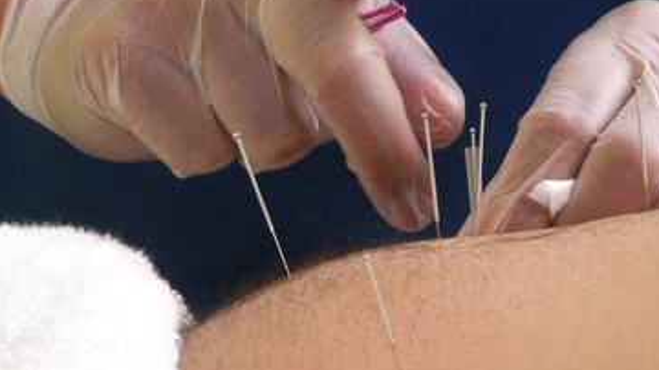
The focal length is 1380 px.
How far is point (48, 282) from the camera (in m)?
0.264
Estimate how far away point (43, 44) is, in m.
0.391
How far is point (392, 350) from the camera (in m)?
0.279
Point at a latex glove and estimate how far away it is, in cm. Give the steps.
Pixel: (238, 41)
Edge pixels: (4, 30), (429, 48)
Apparent size = √((429 - 4)² + (48 - 30)²) = 425 px
Actual size ≈ 11.7 cm
Distance = focal length × actual size / apparent size = 1380 × 11.7 / 425 = 38.0 cm
